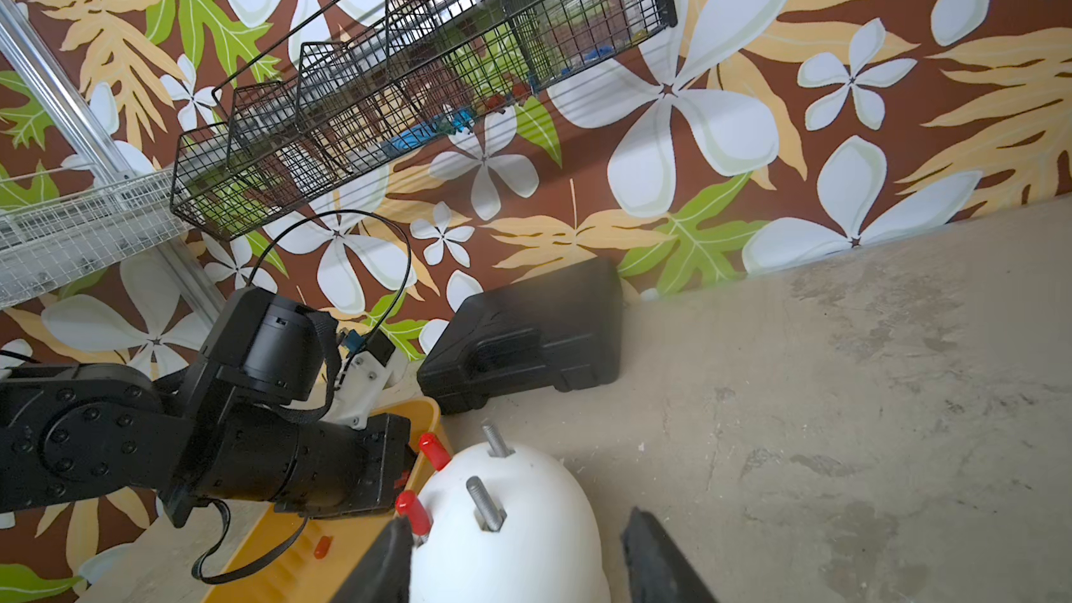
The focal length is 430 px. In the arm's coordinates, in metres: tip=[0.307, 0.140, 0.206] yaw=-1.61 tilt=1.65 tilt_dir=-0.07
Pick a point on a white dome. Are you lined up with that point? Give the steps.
White dome: pixel (502, 583)
Where the gripper would land, going straight down: below the picture
Offset right in the picture ~ -0.052 m
Offset up in the picture ~ 0.075 m
Picture right, in the arm's axes = (cos(yaw), sin(yaw)) = (cos(-1.61), sin(-1.61)) = (-0.039, -0.999)
Picture up, in the arm's axes = (-sin(yaw), cos(yaw)) = (0.999, -0.039)
Move = offset right * picture right + offset up * picture up = -0.052 * (-0.039, -0.999) + 0.075 * (0.999, -0.039) = (0.077, 0.049) m
New position = tip + move = (0.307, 0.140) + (0.077, 0.049) = (0.384, 0.189) m
Length of the move = sqrt(0.077**2 + 0.049**2) = 0.091 m
Lined up (within 0.02 m)? 0.091 >= 0.02, so no
